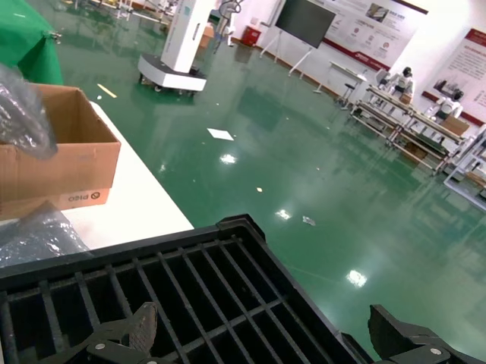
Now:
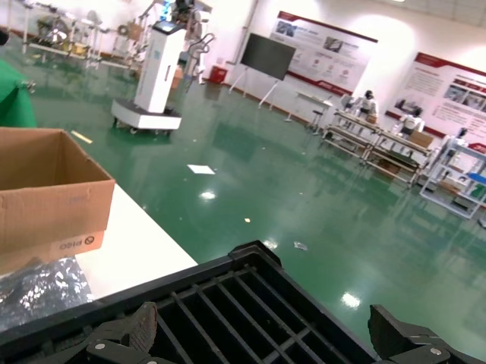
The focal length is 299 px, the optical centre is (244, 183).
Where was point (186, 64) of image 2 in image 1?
[219, 22]
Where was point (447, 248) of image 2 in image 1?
[462, 241]
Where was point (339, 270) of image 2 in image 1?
[343, 248]
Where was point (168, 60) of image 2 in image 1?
[198, 18]
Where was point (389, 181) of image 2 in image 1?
[413, 166]
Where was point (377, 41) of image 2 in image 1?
[427, 12]
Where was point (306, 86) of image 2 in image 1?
[341, 56]
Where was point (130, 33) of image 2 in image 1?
out of view
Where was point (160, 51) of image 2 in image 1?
[190, 8]
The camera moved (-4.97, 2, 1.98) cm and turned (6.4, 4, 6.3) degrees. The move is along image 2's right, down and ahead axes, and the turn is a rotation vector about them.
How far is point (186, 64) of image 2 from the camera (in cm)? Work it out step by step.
Match in image 1: (219, 22)
Lens distortion: small
With the camera's turn undone = (219, 22) rotated by (-6.4, -4, -6.3) degrees = (185, 66)
Parallax in y = 66 - 64 = 2 px, too small to triangulate
Depth ≈ 638.2 cm
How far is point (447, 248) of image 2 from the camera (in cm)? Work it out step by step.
Match in image 1: (462, 241)
Lens distortion: small
With the camera's turn undone = (462, 241) rotated by (-6.4, -4, -6.3) degrees = (443, 250)
Parallax in x = 443 - 447 = -4 px, too small to triangulate
Depth ≈ 354.0 cm
